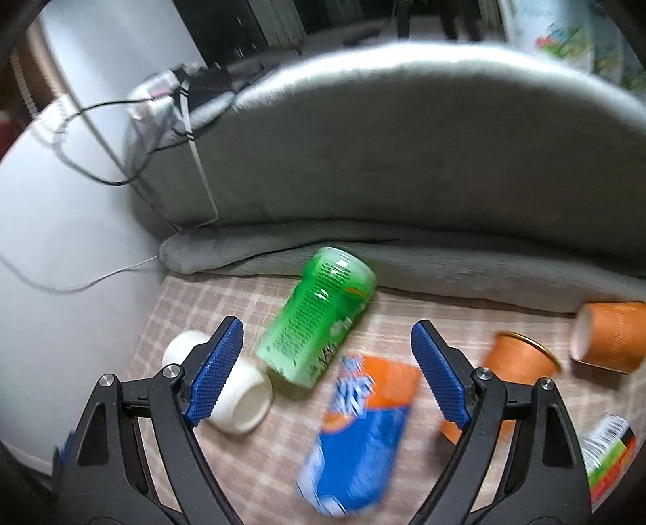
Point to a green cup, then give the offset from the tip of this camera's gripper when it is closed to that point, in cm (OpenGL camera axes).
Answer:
(319, 319), offset (-0.5, -1.3, -6.2)

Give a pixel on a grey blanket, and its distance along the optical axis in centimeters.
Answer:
[404,162], 16.7 centimeters

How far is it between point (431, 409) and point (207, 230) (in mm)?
367

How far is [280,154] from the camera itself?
0.20m

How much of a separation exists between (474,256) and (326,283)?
129 mm

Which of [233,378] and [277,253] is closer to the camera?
[233,378]

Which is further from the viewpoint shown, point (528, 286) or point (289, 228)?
point (289, 228)

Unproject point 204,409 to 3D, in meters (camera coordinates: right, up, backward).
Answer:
(-0.041, -0.052, -0.065)

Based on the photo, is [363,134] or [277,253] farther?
[277,253]

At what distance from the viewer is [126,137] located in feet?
0.85

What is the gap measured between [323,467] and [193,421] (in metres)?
0.12

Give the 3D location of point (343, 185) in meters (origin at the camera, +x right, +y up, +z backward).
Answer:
(0.017, 0.061, -0.209)

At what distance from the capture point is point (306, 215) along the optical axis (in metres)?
0.26

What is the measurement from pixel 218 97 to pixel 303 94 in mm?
97

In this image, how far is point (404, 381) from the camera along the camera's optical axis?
140 mm

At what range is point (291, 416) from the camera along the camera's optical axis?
0.659 ft

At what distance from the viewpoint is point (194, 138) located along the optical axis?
7.76 inches

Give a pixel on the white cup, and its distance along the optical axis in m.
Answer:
(238, 400), 0.165 m

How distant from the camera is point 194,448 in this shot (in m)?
0.04

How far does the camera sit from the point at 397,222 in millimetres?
225
